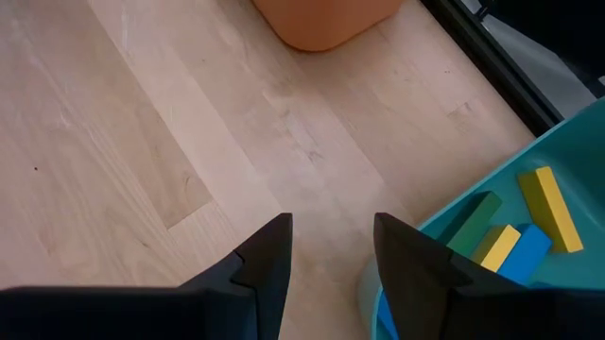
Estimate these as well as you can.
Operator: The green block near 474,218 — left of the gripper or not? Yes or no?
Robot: No.
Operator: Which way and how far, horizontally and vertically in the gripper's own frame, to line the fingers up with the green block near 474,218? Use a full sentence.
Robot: The alignment correction needed for the green block near 474,218 in the gripper frame is 13.3 cm right and 7.3 cm down.
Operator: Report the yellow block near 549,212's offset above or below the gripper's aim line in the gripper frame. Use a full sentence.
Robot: The gripper's vertical error to the yellow block near 549,212, expressed in its own frame, is 7.2 cm down.
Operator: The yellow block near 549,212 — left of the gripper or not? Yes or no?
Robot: No.
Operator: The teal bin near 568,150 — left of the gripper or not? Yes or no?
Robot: No.
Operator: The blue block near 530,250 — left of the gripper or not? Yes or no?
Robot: No.
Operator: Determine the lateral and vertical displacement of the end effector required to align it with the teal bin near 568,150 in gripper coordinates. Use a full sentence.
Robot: To center the teal bin near 568,150 on the tool axis, the gripper moves 22.7 cm right and 2.3 cm down.
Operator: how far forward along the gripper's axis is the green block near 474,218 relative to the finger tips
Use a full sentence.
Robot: Depth-wise, along the approach, the green block near 474,218 lies in front of the fingers by 13.2 cm.
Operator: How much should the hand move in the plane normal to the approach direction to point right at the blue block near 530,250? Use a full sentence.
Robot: To center the blue block near 530,250 on the tool axis, the gripper moves 18.5 cm right and 10.2 cm down.
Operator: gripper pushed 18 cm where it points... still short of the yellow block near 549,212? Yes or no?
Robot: No.
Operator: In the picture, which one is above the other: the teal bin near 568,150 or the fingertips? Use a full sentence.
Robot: The teal bin near 568,150 appears above the fingertips in the picture.
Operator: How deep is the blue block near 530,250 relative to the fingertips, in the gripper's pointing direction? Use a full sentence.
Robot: Ignoring sideways offset, the blue block near 530,250 is ahead of the fingertips along the tool axis by 12.7 cm.
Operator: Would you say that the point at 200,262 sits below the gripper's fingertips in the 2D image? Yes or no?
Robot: Yes.
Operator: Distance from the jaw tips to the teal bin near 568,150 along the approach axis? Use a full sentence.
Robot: Depth-wise, along the approach, the teal bin near 568,150 lies in front of the fingers by 16.8 cm.
